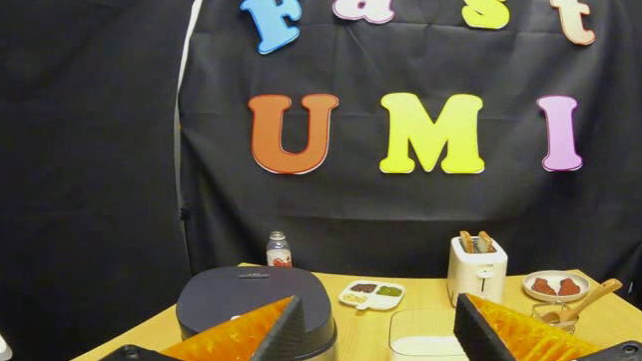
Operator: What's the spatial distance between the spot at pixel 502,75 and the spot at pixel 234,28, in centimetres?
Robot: ~99 cm
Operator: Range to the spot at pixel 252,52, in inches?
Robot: ~41 in
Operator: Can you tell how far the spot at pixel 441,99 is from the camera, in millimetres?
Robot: ~916 mm
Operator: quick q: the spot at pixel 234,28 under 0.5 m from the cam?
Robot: No
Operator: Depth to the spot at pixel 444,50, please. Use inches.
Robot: ~35 in
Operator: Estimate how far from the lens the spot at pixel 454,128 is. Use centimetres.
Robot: ~91 cm
